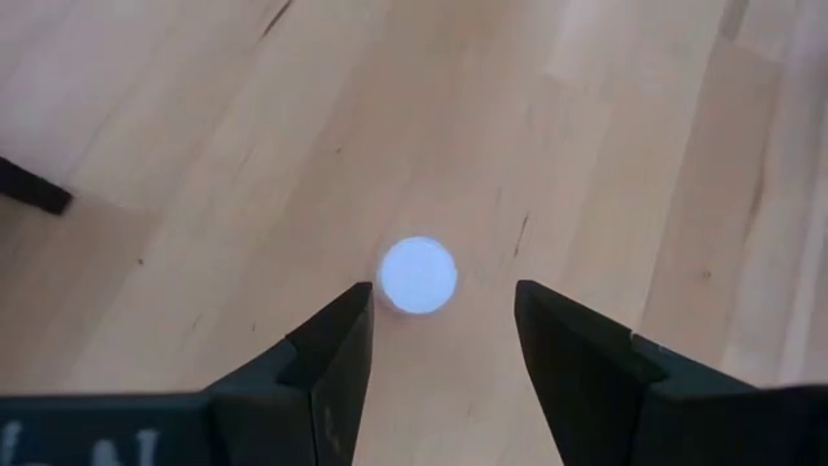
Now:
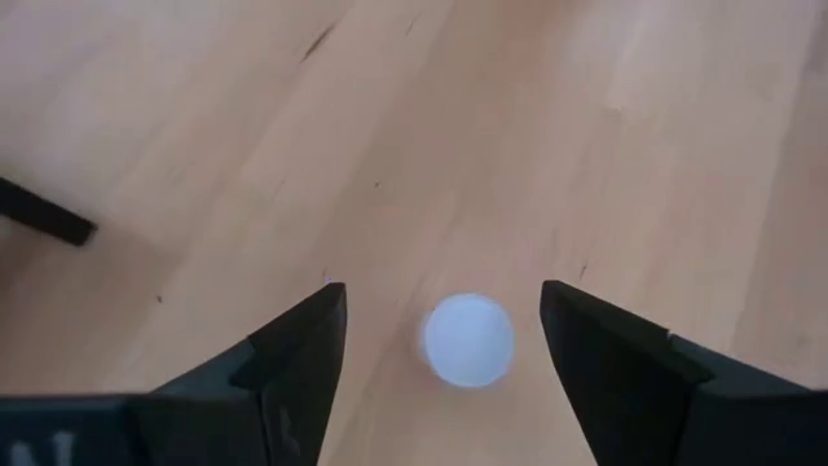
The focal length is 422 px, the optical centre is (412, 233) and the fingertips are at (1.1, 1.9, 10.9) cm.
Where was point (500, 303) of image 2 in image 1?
[445, 245]
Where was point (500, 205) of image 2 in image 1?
[450, 163]
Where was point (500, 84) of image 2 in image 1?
[450, 55]
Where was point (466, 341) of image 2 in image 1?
[417, 276]
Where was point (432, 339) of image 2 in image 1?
[388, 272]
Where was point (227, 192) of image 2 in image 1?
[197, 161]
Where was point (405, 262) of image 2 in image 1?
[367, 216]
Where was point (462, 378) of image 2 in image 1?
[413, 306]
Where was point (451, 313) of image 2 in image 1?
[404, 253]
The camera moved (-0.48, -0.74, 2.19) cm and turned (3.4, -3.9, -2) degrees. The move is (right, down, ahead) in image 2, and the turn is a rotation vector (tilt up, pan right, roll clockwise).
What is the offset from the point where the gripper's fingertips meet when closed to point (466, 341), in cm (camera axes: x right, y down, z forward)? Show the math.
In image 1: (417, 276)
Lens distortion: small
Corrected for the turn = (417, 276) rotated by (-3.4, 3.9, 2) degrees = (444, 302)
Shift in y = 302 - 341 = -39 px
Pixels from centre = 302 - 233 = 69 px
Depth = (focal length × move down - pixels from centre × move ahead) / shift = (422 × (-0.74) - 69 × 2.19) / (-39) = (-312.28 - 151.11) / (-39) = -463.39 / (-39) = 11.9 cm
Right of the camera = (x - centre x) × depth / focal length = (466 - 412) × 11.9 / 422 = 1.5 cm
Down from the camera = (y - centre y) × depth / focal length = (341 - 233) × 11.9 / 422 = 3.0 cm
Offset = (right, down, depth) - fingertips = (1.5, 3.0, 11.9) - (1.1, 1.9, 10.9) = (0.4, 1.1, 1.0) cm
Between the fingers? maybe
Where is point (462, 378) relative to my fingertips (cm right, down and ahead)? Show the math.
In image 1: (413, 306)
Lens distortion: small
Corrected for the turn = (413, 306) rotated by (-3.4, 3.9, 2) degrees = (439, 333)
Shift in y = 333 - 378 = -45 px
Pixels from centre = 333 - 233 = 100 px
Depth = (focal length × move down - pixels from centre × move ahead) / shift = (422 × (-0.74) - 100 × 2.19) / (-45) = (-312.28 - 219) / (-45) = -531.28 / (-45) = 11.8 cm
Right of the camera = (x - centre x) × depth / focal length = (462 - 412) × 11.8 / 422 = 1.4 cm
Down from the camera = (y - centre y) × depth / focal length = (378 - 233) × 11.8 / 422 = 4.1 cm
Offset = (right, down, depth) - fingertips = (1.4, 4.1, 11.8) - (1.1, 1.9, 10.9) = (0.3, 2.2, 0.9) cm
Between the fingers? no
